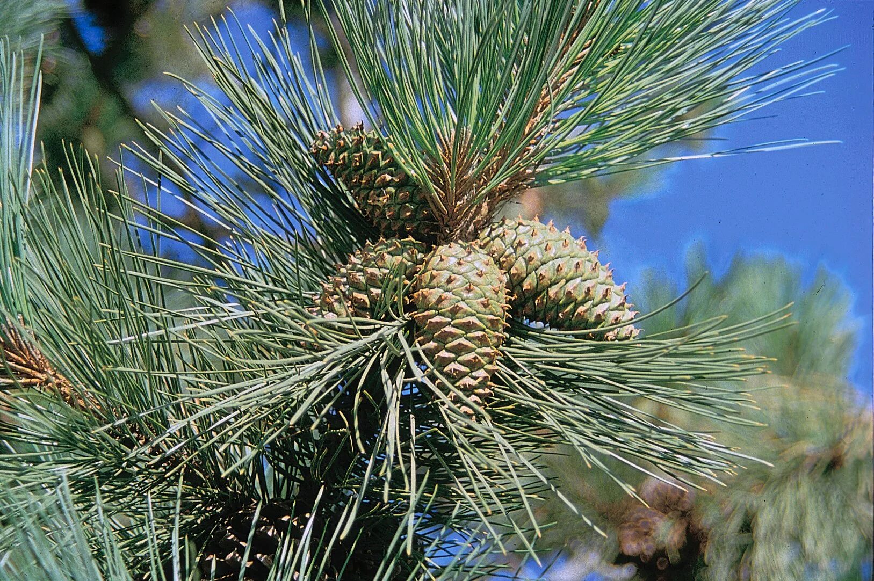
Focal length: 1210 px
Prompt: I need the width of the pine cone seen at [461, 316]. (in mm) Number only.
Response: 46

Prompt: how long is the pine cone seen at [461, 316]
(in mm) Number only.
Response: 85

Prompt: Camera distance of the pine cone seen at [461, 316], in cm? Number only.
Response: 60.1

